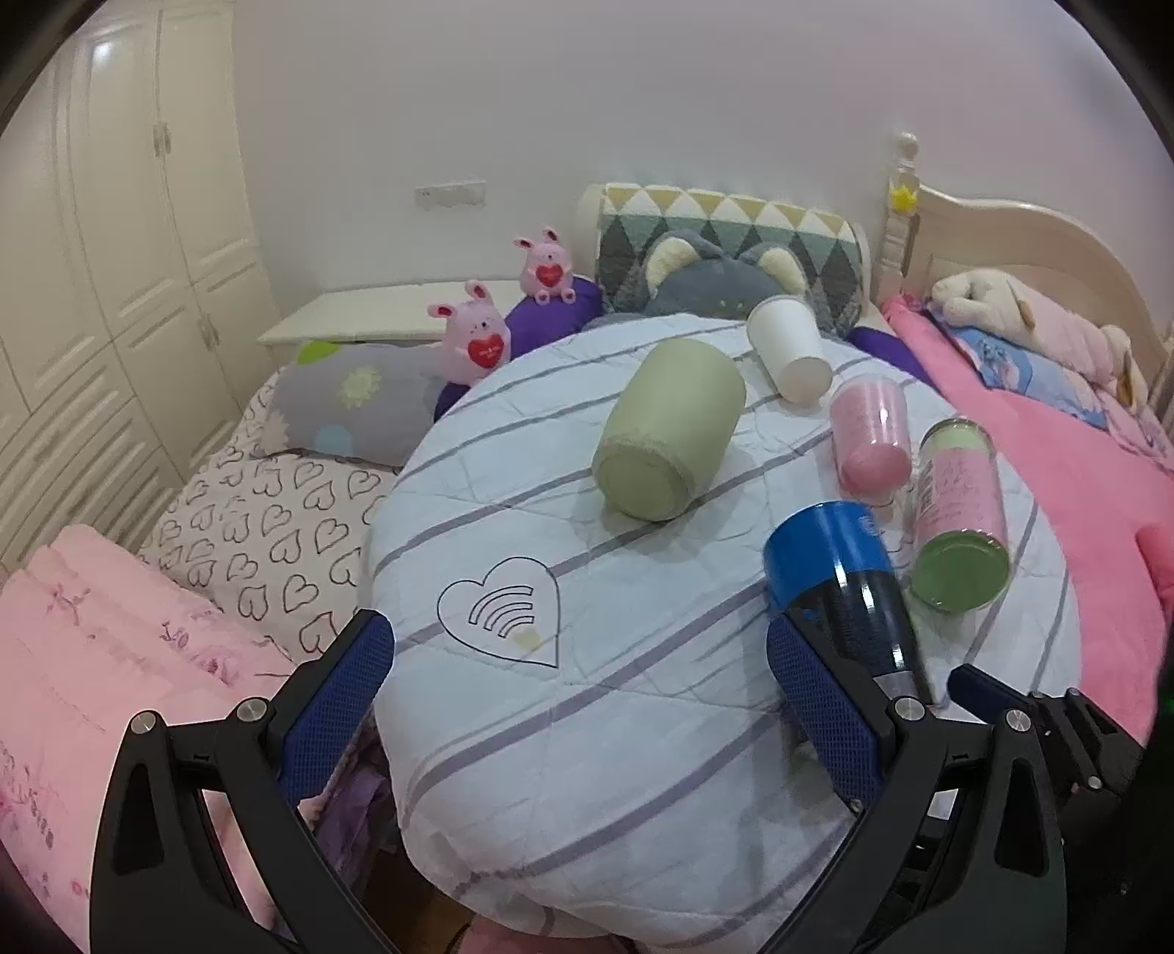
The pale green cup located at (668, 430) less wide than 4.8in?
Yes.

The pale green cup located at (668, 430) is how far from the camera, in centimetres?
23cm.

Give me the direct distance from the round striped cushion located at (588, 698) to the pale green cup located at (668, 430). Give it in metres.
0.14m.

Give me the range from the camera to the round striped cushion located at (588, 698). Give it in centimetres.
18cm.

